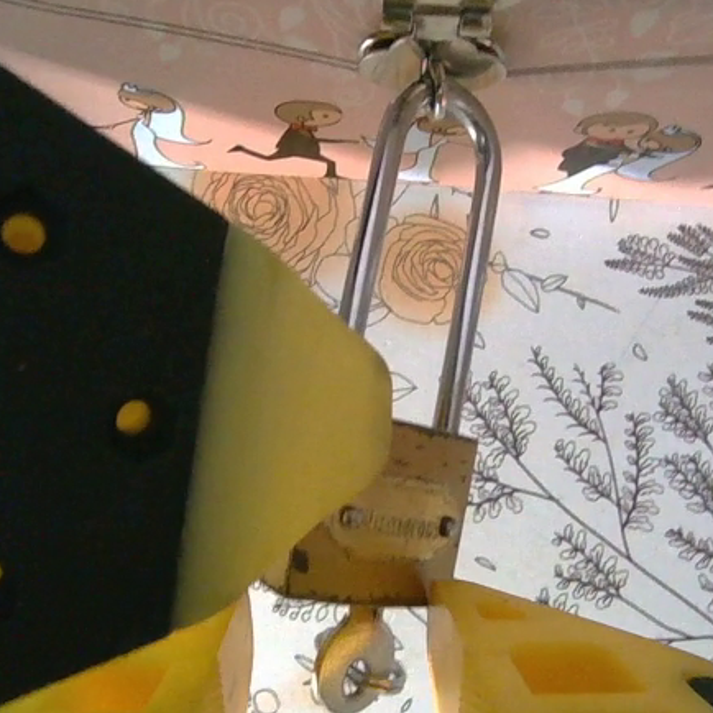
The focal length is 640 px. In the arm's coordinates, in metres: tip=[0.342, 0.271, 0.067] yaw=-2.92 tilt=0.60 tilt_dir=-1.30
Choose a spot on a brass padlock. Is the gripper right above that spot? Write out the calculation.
Brass padlock: pixel (386, 515)
Where the gripper would land: (339, 615)
Error right in the image ≈ 0.007 m
Error up in the image ≈ 0.015 m
Image right, in the arm's axes = (cos(yaw), sin(yaw)) = (cos(-2.92), sin(-2.92)) = (-0.976, -0.220)
Image up, in the arm's axes = (-sin(yaw), cos(yaw)) = (0.220, -0.976)
Move = error right × image right + error up × image up = 0.007 × (-0.976, -0.220) + 0.015 × (0.220, -0.976) = (-0.004, -0.016) m
Goal = tip + move = (0.342, 0.271) + (-0.004, -0.016) = (0.338, 0.255) m
Length of the move = √((-0.004)² + (-0.016)²) = 0.016 m
Lined up (within 0.02 m)? 0.016 < 0.02, so yes
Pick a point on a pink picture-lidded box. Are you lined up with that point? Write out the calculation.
Pink picture-lidded box: pixel (656, 143)
Where the gripper would land: (339, 615)
Error right in the image ≈ 0.064 m
Error up in the image ≈ 0.084 m
Image right, in the arm's axes = (cos(yaw), sin(yaw)) = (cos(-2.92), sin(-2.92)) = (-0.976, -0.220)
Image up, in the arm's axes = (-sin(yaw), cos(yaw)) = (0.220, -0.976)
Move = error right × image right + error up × image up = 0.064 × (-0.976, -0.220) + 0.084 × (0.220, -0.976) = (-0.044, -0.096) m
Goal = tip + move = (0.342, 0.271) + (-0.044, -0.096) = (0.298, 0.175) m
Length of the move = √((-0.044)² + (-0.096)²) = 0.106 m
Lined up (within 0.02 m)? 0.106 ≥ 0.02, so no
